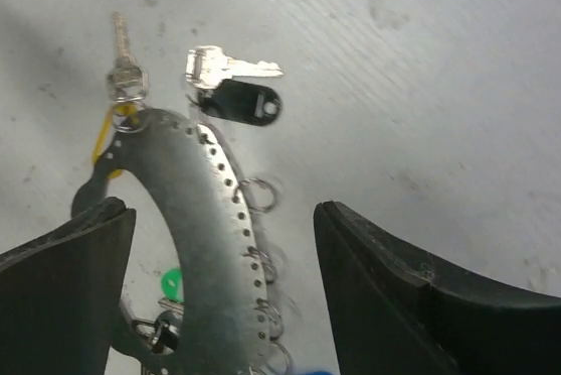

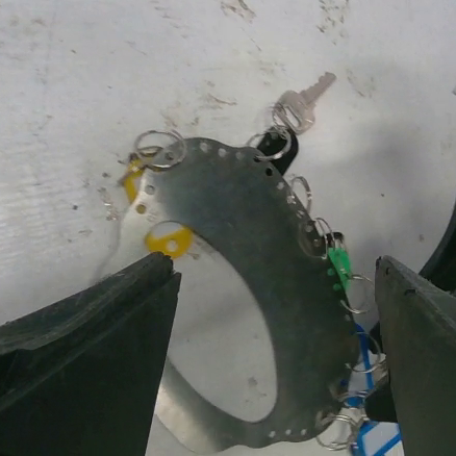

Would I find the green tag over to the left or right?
right

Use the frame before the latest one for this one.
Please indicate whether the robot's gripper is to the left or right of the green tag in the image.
right

